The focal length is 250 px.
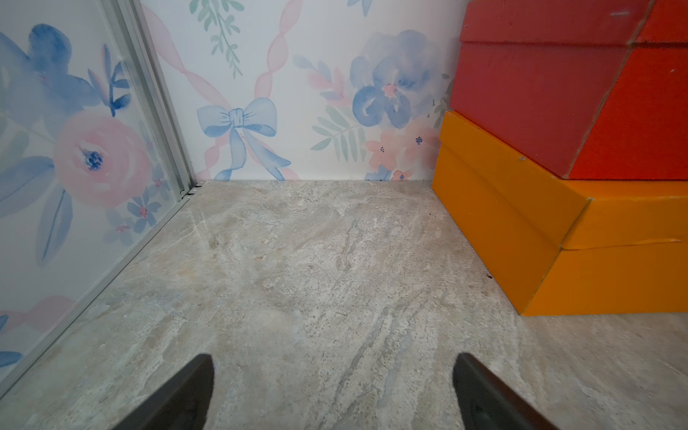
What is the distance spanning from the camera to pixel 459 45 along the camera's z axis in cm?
39.5

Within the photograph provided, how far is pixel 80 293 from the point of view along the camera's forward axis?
289 mm

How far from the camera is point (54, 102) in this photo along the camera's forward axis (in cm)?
26.9

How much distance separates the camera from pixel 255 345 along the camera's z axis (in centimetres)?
21.0

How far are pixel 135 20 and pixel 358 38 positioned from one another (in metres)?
0.32

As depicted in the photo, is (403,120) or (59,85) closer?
(59,85)

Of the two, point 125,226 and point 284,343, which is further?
point 125,226

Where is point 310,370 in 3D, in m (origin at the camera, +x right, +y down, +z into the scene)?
(-0.026, 0.114, 0.194)

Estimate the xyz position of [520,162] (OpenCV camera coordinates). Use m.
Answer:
(0.154, -0.043, 0.228)

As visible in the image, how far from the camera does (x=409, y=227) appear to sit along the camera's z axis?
1.128 ft

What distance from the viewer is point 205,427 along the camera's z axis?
16.3 centimetres

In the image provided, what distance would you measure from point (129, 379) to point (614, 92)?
1.247 ft

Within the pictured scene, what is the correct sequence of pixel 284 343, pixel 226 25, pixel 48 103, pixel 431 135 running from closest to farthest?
pixel 284 343 < pixel 48 103 < pixel 226 25 < pixel 431 135

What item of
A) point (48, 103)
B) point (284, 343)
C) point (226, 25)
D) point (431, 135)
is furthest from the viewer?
point (431, 135)

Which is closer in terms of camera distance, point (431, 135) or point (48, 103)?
point (48, 103)

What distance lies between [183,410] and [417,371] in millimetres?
172

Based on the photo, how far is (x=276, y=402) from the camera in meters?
0.18

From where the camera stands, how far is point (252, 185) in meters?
0.44

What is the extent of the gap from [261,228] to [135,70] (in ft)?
0.97

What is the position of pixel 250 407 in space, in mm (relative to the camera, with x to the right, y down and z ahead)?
(-67, 128, 174)

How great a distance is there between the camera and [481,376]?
0.08 metres

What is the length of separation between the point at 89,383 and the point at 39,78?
0.29 m

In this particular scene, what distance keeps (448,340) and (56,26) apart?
1.663 ft
